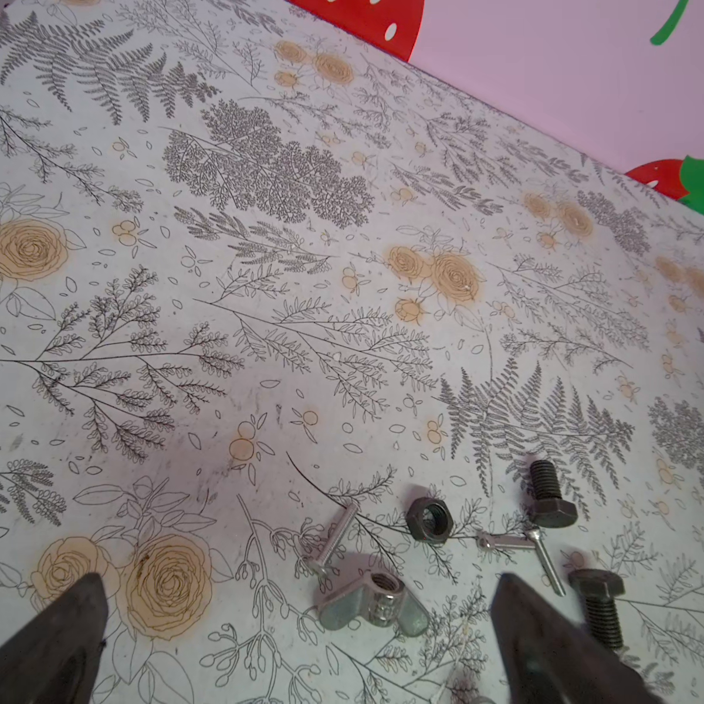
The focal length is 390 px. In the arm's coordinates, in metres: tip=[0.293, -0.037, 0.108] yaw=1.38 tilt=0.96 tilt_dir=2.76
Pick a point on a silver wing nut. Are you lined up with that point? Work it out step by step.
Silver wing nut: at (369, 603)
Going straight down, the gripper lands at: (246, 583)
Offset right in the picture ≈ 0.055 m
Offset up in the picture ≈ -0.008 m
Picture right, in the arm's axes = (cos(yaw), sin(yaw)) = (cos(1.38), sin(1.38)) = (0.190, 0.982)
Picture up, in the arm's axes = (-sin(yaw), cos(yaw)) = (-0.982, 0.190)
Move = offset right × picture right + offset up × picture up = 0.055 × (0.190, 0.982) + (-0.008) × (-0.982, 0.190) = (0.018, 0.052) m
Target = tip + move = (0.293, -0.037) + (0.018, 0.052) = (0.311, 0.015) m
Length of the move = √(0.018² + 0.052²) = 0.055 m
Lined up (within 0.02 m)? 0.055 ≥ 0.02, so no
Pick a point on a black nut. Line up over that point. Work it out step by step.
Black nut: at (427, 518)
Going straight down, the gripper lands at: (246, 583)
Offset right in the picture ≈ 0.095 m
Offset up in the picture ≈ 0.029 m
Picture right, in the arm's axes = (cos(yaw), sin(yaw)) = (cos(1.38), sin(1.38)) = (0.190, 0.982)
Picture up, in the arm's axes = (-sin(yaw), cos(yaw)) = (-0.982, 0.190)
Move = offset right × picture right + offset up × picture up = 0.095 × (0.190, 0.982) + 0.029 × (-0.982, 0.190) = (-0.010, 0.099) m
Target = tip + move = (0.293, -0.037) + (-0.010, 0.099) = (0.283, 0.062) m
Length of the move = √((-0.010)² + 0.099²) = 0.100 m
Lined up already (within 0.02 m)? 0.100 ≥ 0.02, so no
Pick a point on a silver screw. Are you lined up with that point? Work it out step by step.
Silver screw: at (334, 535)
Going straight down, the gripper lands at: (246, 583)
Offset right in the picture ≈ 0.043 m
Offset up in the picture ≈ 0.020 m
Picture right, in the arm's axes = (cos(yaw), sin(yaw)) = (cos(1.38), sin(1.38)) = (0.190, 0.982)
Picture up, in the arm's axes = (-sin(yaw), cos(yaw)) = (-0.982, 0.190)
Move = offset right × picture right + offset up × picture up = 0.043 × (0.190, 0.982) + 0.020 × (-0.982, 0.190) = (-0.011, 0.046) m
Target = tip + move = (0.293, -0.037) + (-0.011, 0.046) = (0.282, 0.009) m
Length of the move = √((-0.011)² + 0.046²) = 0.047 m
Lined up (within 0.02 m)? 0.047 ≥ 0.02, so no
